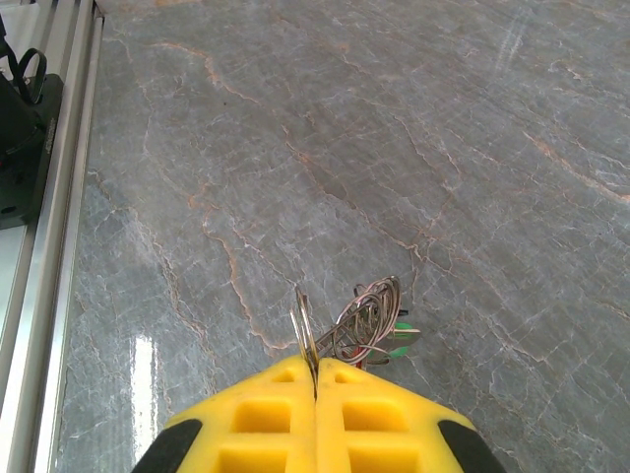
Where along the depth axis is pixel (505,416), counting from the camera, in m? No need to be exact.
0.21
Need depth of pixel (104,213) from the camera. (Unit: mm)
306
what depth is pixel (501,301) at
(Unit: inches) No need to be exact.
10
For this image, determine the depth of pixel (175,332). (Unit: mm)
248
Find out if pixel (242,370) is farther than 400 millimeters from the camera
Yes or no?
no
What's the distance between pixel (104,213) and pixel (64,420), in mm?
153
